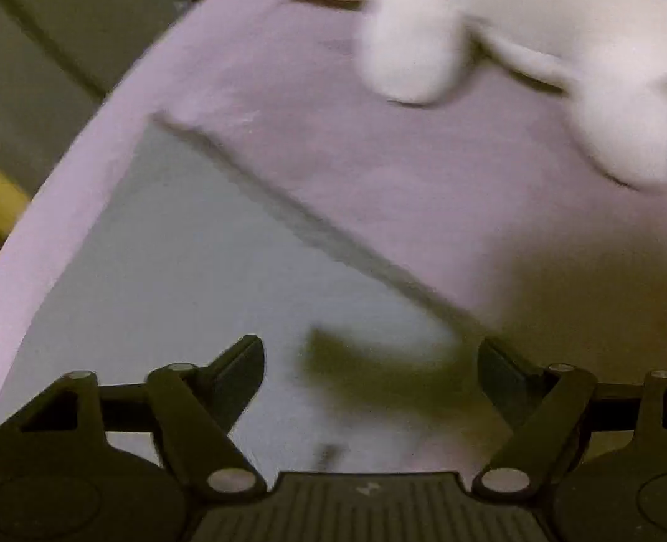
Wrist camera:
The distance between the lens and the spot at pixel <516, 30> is 15.4 cm.
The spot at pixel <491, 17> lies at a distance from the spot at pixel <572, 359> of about 13.9 cm.
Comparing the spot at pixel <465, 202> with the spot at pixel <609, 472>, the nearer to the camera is the spot at pixel <609, 472>.
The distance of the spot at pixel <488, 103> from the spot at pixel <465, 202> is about 5.9 cm.
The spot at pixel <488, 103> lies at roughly 21.0 cm from the camera.
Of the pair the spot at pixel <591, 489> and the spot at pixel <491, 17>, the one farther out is the spot at pixel <491, 17>.
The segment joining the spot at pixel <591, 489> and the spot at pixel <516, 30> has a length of 16.7 cm.
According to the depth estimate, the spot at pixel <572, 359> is 15.2 cm from the camera.
